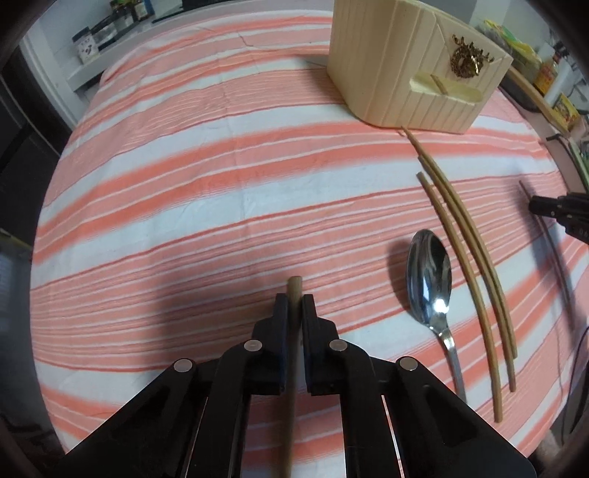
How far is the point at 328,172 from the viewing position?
0.157 meters

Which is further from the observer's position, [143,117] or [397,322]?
[143,117]

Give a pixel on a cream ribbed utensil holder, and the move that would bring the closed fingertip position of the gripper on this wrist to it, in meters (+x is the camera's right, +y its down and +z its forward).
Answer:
(416, 70), offset (0.094, -0.165, -0.016)

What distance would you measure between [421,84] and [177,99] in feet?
0.805

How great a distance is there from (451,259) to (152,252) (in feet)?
0.698

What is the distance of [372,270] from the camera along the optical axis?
0.440 feet

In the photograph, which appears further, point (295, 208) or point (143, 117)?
point (143, 117)

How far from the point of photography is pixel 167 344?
0.116 m

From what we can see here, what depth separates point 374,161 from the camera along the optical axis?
0.162 metres

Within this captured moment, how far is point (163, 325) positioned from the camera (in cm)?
12.1

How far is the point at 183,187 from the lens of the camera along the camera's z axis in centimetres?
15.2

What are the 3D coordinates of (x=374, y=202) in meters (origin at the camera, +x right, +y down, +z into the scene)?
(0.057, -0.029, 0.150)

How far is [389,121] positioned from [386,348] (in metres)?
0.182

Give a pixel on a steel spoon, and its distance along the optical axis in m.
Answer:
[431,279], 0.111 m

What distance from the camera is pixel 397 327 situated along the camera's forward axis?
0.399 ft

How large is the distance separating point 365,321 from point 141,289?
0.480 feet

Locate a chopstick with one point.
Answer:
(295, 291)

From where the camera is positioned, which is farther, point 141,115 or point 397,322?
point 141,115

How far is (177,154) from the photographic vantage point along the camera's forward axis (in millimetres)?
163

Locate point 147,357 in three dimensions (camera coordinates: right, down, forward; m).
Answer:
(-0.095, 0.074, 0.112)
